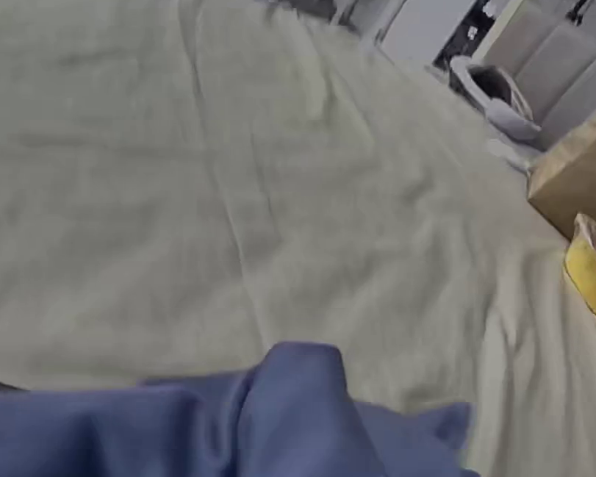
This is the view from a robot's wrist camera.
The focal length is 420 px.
(1) How far into the scene is pixel (200, 115), counting from the camera? Use cm. No need to be exact.
Solution: Depth: 29 cm.
(2) Report the point-to-point distance between pixel (200, 115) and pixel (300, 98). Use cm. No need to be exact.
Solution: Around 13 cm, point to point.
(3) How far from the camera would you say pixel (26, 60) is? Use cm. No need to be exact.
Solution: It's about 27 cm away.
(4) How far is pixel (516, 291) from where the picture was taken? Use cm. No need to be exact.
Solution: 32 cm from the camera.
(5) Can you tell how far pixel (45, 369) is from the camera? Use cm. No need to be exact.
Solution: Depth: 12 cm.
